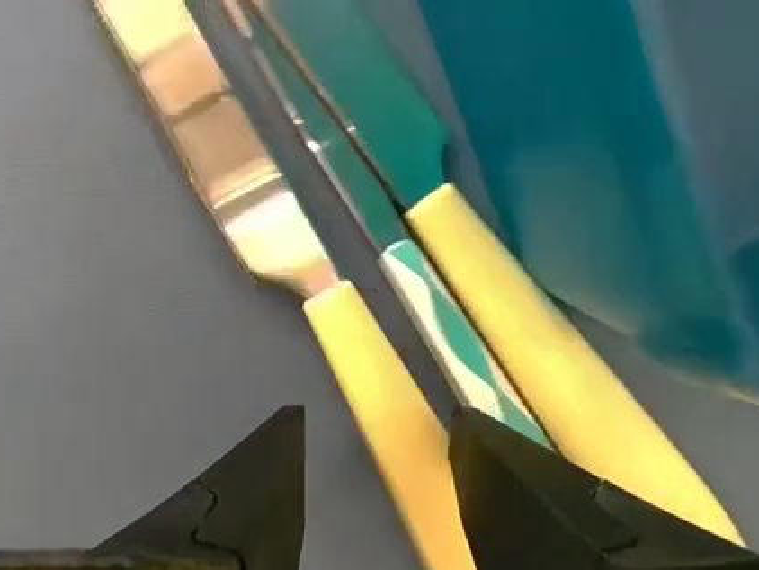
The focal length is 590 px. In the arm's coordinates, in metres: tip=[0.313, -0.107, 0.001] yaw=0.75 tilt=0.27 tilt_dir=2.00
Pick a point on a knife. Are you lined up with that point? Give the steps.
Knife: at (599, 425)
Going straight down, the gripper lands at: (380, 430)
Offset right in the image ~ 0.040 m
Offset up in the image ~ 0.001 m
Image right, in the arm's axes = (cos(yaw), sin(yaw)) = (cos(0.75), sin(0.75)) = (0.732, 0.682)
Image up, in the arm's axes = (-sin(yaw), cos(yaw)) = (-0.682, 0.732)
Move = offset right * image right + offset up * image up = 0.040 * (0.732, 0.682) + 0.001 * (-0.682, 0.732) = (0.029, 0.028) m
Target = tip + move = (0.313, -0.107) + (0.029, 0.028) = (0.342, -0.079) m
Length of the move = sqrt(0.029**2 + 0.028**2) = 0.040 m
Lined up (within 0.02 m)? 0.040 >= 0.02, so no
